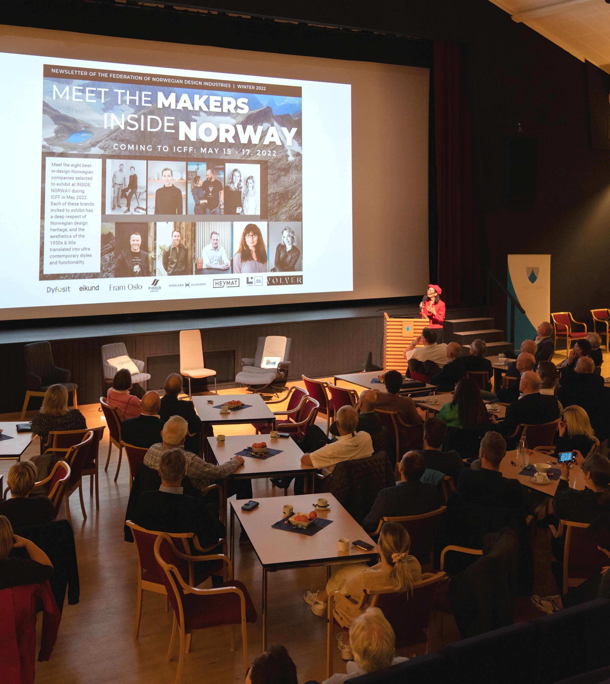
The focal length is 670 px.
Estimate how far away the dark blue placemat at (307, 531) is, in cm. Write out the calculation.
Edges: (273, 524), (332, 522)
Actual size ~ 31.0 cm
Size in the image = sqrt((332 - 273)**2 + (524 - 522)**2) = 59 px
Depth = focal length * actual size / size in the image = 670 * 31.0 / 59 = 352.0 cm
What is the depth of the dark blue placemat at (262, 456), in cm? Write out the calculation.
Edges: (236, 452), (276, 454)
Actual size ~ 28.6 cm
Size in the image = sqrt((276 - 236)**2 + (454 - 452)**2) = 40 px
Depth = focal length * actual size / size in the image = 670 * 28.6 / 40 = 479.1 cm
